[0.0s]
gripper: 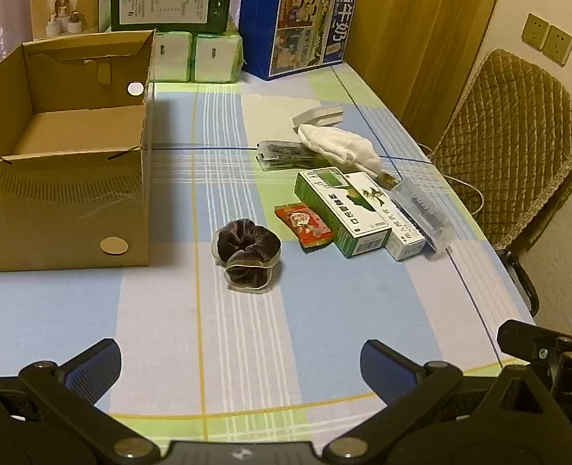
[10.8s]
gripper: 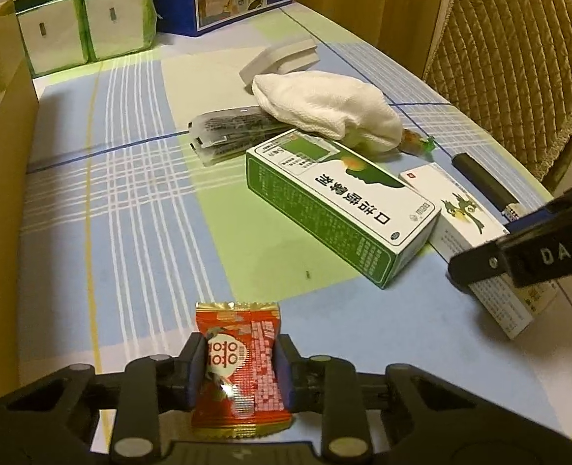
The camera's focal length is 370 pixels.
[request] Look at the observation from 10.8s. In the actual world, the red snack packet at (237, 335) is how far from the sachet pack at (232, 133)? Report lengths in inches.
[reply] 6.6 in
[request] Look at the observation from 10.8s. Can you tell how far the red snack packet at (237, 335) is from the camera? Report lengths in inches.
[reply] 5.9 in
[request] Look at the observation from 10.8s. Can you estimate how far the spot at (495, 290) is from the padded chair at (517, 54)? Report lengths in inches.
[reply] 27.5 in
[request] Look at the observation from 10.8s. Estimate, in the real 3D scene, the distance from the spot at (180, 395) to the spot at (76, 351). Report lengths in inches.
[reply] 3.8 in
